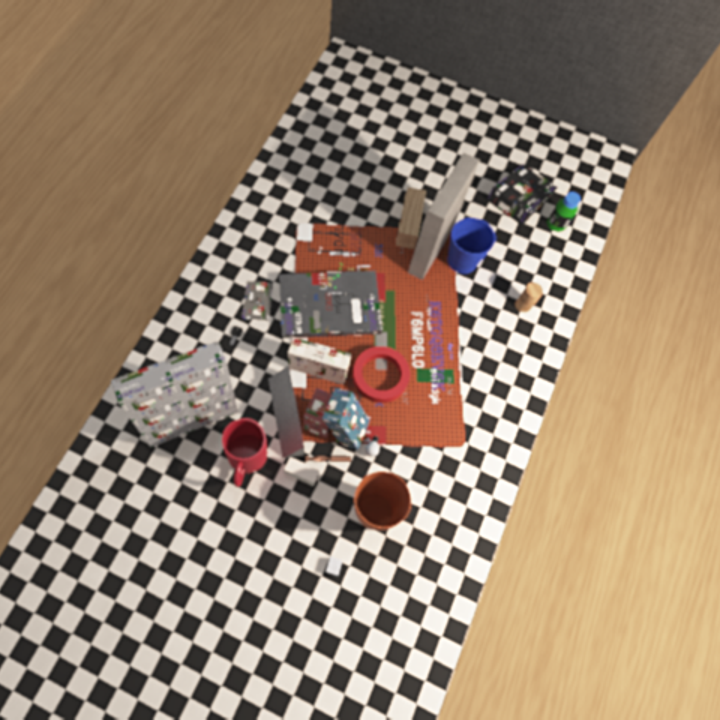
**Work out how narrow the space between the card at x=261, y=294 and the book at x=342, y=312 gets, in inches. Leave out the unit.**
0.5

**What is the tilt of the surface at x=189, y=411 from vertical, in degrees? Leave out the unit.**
0

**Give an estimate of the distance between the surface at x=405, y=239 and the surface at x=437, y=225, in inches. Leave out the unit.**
7.1

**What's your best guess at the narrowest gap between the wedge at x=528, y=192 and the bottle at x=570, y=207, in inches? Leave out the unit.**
1.2

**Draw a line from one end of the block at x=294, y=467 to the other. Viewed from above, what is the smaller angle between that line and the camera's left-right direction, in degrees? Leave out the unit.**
23

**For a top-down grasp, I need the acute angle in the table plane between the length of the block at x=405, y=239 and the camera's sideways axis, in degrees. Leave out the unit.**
80

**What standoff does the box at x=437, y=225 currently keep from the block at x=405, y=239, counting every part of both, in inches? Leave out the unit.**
0.6

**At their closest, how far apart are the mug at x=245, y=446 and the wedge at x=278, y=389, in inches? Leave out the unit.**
1.0

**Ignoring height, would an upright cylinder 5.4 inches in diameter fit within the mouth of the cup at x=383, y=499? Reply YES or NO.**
NO

